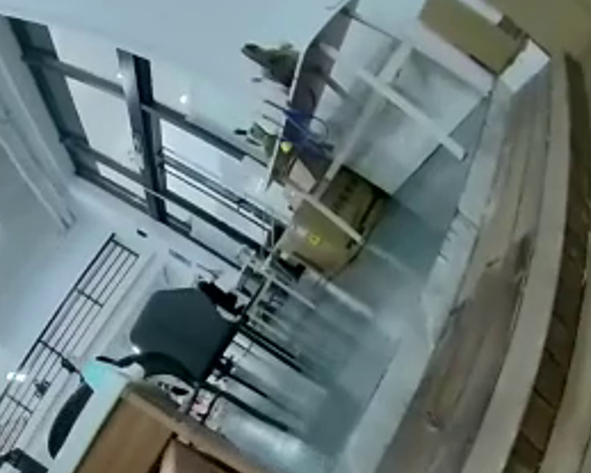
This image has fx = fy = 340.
Say which is more distant from the camera: the spot at (418, 238) or the spot at (290, 87).
Answer: The spot at (290, 87).
Say which is more distant from the camera: the spot at (14, 337) or the spot at (199, 110).
Answer: The spot at (14, 337).
Say which is more distant from the camera: the spot at (370, 199) or the spot at (151, 325).
Answer: The spot at (370, 199).
How distant is the spot at (14, 337) from the spot at (370, 199)? Roughly is fine.
Answer: 632 cm.
What distance separates the spot at (42, 449) from the camera? Roughly is fine.
Answer: 418 cm.
How far would I have to move to get from the spot at (290, 87) to the spot at (42, 449) in a straight line? Roughly is fine.
Answer: 654 cm.
How far from the spot at (418, 238) is the spot at (199, 110)? Roughly is fine.
Answer: 287 cm.
